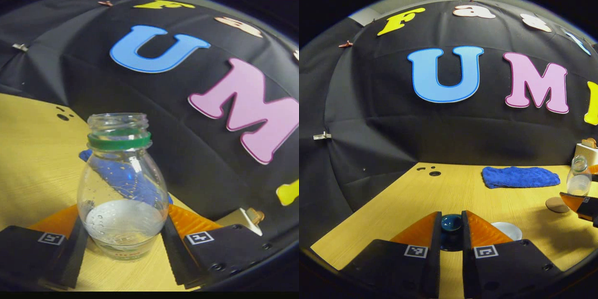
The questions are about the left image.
How far is the point at (102, 94) to the point at (166, 62)?
1) 65mm 2) 269mm 3) 32mm 4) 133mm
2
How far is the point at (157, 103) to the point at (177, 221)?
1) 229mm 2) 463mm
2
How far is the point at (172, 77) to the point at (197, 161)?
1) 329mm 2) 210mm
1
How far is the point at (177, 221) from me, looking through this camera?
1) 171mm 2) 274mm 3) 107mm
3
camera to the point at (102, 94) distance pls
1) 512mm 2) 268mm 3) 140mm
1
what depth is the point at (247, 181) at
1) 1816mm 2) 449mm 3) 1140mm 4) 716mm
2
Estimate how far from the lens the point at (197, 161) is.
1) 498mm 2) 3983mm 3) 1991mm 4) 996mm
1
